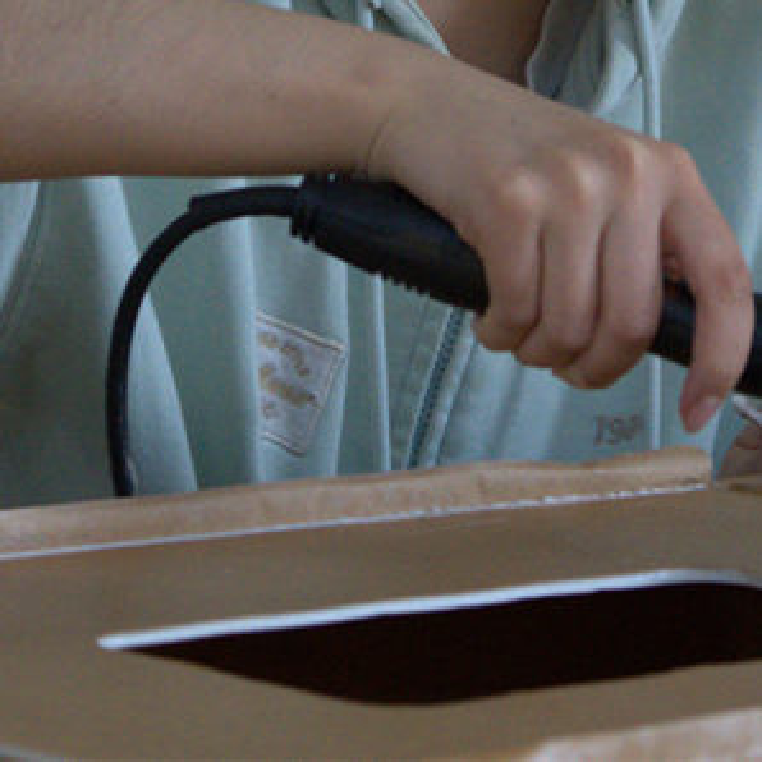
Operator: In this image, which is closer: the rectangular cut hole or the white printed tag on garment?
Robot: rectangular cut hole
Operator: Say the depth of the point at column 157, row 515. In cm, please. A rough figure will do. Number only.
Robot: 76
Operator: Estimate the camera's range to the point at column 287, row 361. In cm, please. A rough figure will do. Number only.
Robot: 106
Operator: The rectangular cut hole at column 543, row 640 and the white printed tag on garment at column 292, row 382: distance in cm? A rough figure will do. Number only.
Robot: 37
Operator: Guess how far the point at column 175, row 318 is from the lens. In cm, please. A rough figure will do. Number only.
Robot: 104
Operator: Depth of the point at column 643, row 418 from the viewer in cm? A rough figure will do. Number only.
Robot: 116
